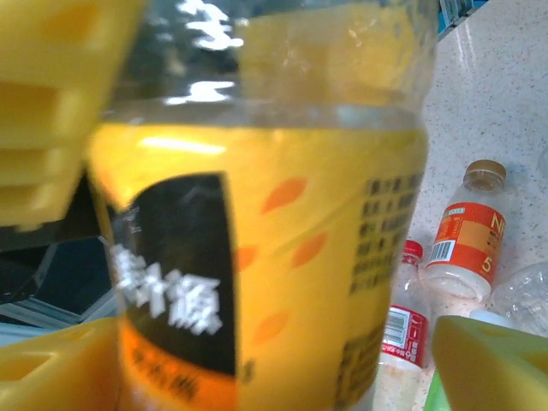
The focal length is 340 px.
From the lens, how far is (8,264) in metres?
0.176

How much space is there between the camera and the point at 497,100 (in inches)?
17.97

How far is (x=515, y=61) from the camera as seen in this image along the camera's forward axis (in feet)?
1.563

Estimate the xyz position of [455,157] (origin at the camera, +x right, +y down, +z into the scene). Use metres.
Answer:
(0.238, -0.068, 0.441)

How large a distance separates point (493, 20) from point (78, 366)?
2.344 feet

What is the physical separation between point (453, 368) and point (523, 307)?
246mm

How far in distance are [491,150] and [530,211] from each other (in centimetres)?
10.0

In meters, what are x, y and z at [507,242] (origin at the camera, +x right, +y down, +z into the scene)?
(0.244, 0.036, 0.349)

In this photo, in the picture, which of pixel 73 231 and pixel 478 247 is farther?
pixel 478 247

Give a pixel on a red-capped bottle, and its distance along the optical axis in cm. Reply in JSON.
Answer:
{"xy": [404, 325], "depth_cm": 30.5}

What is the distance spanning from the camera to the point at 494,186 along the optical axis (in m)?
0.362

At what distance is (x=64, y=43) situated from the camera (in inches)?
1.35

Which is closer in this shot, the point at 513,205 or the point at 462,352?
the point at 462,352

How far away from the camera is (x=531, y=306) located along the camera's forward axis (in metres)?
0.261

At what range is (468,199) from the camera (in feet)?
1.143

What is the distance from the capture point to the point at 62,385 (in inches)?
2.38

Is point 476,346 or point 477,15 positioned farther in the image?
point 477,15

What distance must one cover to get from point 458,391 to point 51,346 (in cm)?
9.2

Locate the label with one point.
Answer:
[282,257]
